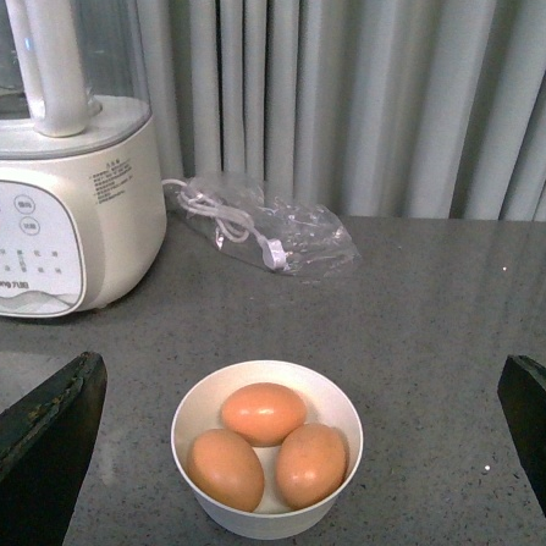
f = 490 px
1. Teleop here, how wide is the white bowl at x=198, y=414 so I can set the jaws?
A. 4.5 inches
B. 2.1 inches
A
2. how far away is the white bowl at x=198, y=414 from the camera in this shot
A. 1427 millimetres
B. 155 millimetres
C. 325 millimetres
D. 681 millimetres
C
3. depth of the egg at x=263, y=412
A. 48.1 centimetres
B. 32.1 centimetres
B
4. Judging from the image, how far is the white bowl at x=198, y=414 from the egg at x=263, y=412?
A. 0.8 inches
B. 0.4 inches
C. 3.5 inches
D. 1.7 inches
D
